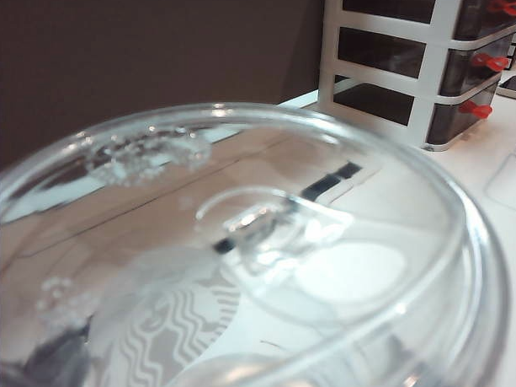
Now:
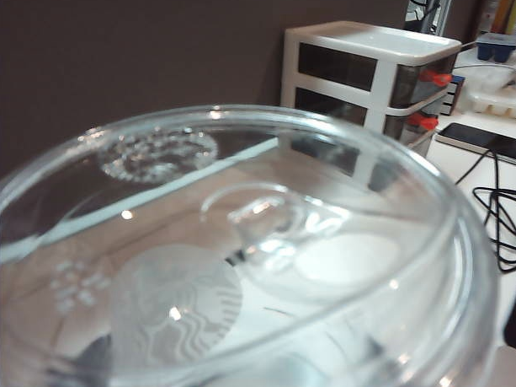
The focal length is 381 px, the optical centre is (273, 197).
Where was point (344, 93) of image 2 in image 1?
[397, 30]
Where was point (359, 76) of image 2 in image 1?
[415, 8]
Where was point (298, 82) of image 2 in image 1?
[343, 23]
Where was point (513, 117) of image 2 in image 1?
out of view
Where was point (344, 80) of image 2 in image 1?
[398, 15]
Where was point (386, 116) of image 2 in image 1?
[448, 53]
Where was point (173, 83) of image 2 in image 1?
[207, 20]
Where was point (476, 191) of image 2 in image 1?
out of view
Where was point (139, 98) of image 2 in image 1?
[170, 35]
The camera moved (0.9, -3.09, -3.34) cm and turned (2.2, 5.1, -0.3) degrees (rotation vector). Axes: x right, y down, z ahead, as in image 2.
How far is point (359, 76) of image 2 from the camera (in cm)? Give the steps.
Match in image 1: (415, 8)
Lens distortion: small
Corrected for the turn = (415, 8) rotated by (-2.2, -5.1, 0.3) degrees = (376, 32)
Disparity in y = 32 - 76 = -44 px
Pixels from centre = 32 - 197 = -165 px
Depth = (focal length · move down - pixels from centre · move ahead) / disparity = (381 · (-3.09) - (-165) · (-3.34)) / (-44) = (-1177.29 - 551.1) / (-44) = -1728.39 / (-44) = 39.3 cm
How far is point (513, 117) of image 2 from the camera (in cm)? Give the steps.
Match in image 1: out of view, so can't triangulate
Depth ≈ 68.1 cm
